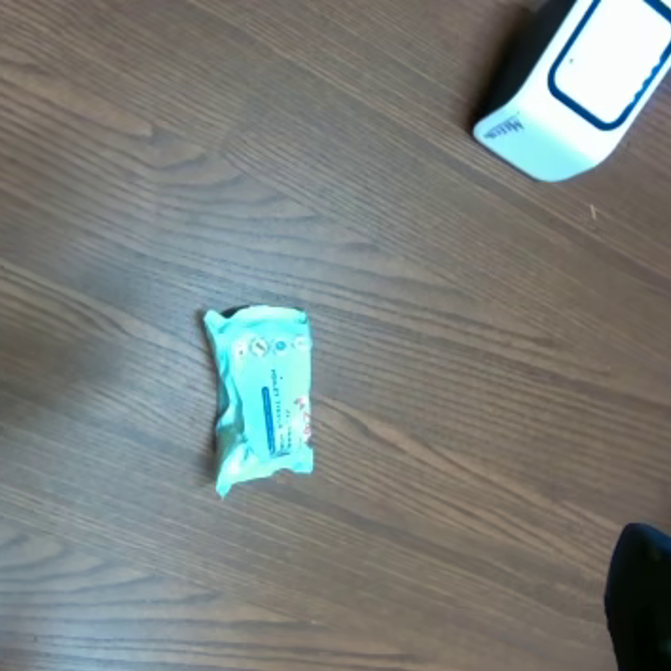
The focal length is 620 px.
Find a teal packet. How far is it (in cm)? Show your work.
Pixel: (260, 340)
Endpoints: (256, 306), (268, 474)
Size in the image = √((268 - 256)² + (474 - 306)²) = 168 px
True size ≈ 11.6 cm
Distance from the camera = focal length · true size / size in the image = 620 · 11.6 / 168 = 42.8 cm
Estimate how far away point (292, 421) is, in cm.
41.6
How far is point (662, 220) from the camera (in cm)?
54.0
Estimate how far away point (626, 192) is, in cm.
52.7
